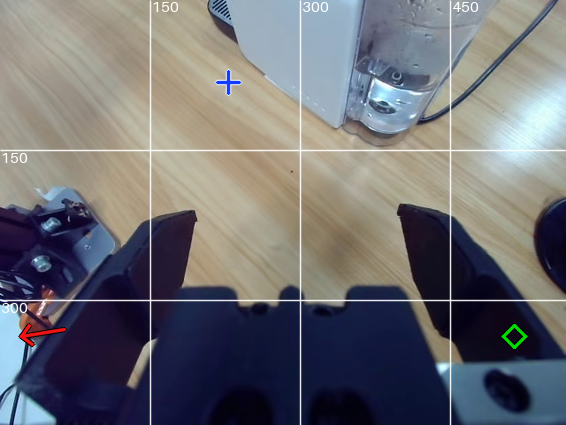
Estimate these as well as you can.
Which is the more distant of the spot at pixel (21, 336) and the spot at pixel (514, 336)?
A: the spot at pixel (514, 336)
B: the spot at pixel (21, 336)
B
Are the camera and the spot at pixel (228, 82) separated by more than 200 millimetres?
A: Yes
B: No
A
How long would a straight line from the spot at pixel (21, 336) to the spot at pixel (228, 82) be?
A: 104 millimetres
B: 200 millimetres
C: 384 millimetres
C
